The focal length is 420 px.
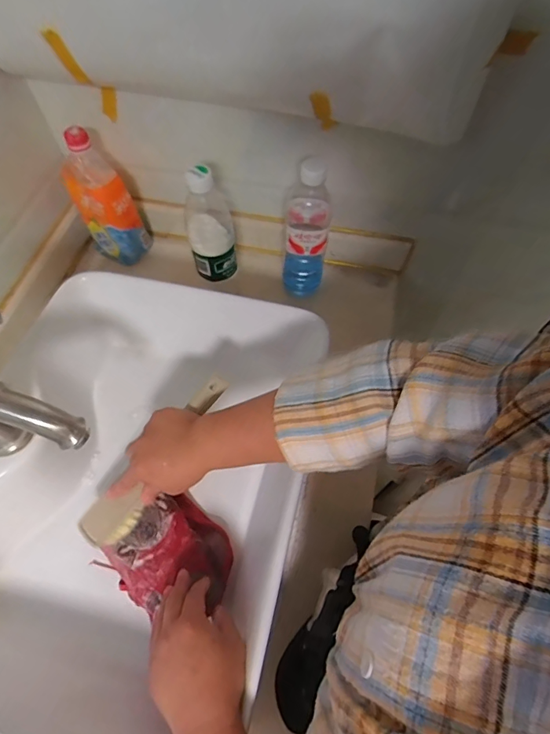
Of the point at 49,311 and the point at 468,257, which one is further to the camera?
the point at 468,257

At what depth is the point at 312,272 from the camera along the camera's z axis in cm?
63.9

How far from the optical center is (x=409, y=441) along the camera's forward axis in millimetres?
309

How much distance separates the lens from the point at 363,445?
1.085ft

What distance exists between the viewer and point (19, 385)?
502mm

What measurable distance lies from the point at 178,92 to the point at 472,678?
63.7 cm

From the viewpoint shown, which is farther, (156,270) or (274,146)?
(156,270)

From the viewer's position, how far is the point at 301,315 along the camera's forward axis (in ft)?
1.71

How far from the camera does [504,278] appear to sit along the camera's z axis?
710mm

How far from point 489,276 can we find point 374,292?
0.656 ft

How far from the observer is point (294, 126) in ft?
1.73

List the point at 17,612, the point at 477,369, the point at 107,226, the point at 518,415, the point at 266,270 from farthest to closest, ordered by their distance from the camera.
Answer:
1. the point at 266,270
2. the point at 107,226
3. the point at 17,612
4. the point at 477,369
5. the point at 518,415

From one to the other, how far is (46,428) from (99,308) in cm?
26.7

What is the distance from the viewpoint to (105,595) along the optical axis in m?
0.47

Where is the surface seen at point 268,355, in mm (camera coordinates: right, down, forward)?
(-9, -16, 567)

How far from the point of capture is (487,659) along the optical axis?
18.0cm

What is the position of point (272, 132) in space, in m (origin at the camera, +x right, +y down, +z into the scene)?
(-0.003, -0.310, 0.549)

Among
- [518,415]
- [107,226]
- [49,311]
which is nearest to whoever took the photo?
[518,415]

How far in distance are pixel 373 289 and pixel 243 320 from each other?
10.87 inches

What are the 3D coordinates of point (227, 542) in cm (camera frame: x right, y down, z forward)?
(-5.5, 20.4, 48.5)

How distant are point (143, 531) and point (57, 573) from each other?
11.6 cm

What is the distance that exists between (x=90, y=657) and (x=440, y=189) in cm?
71.0
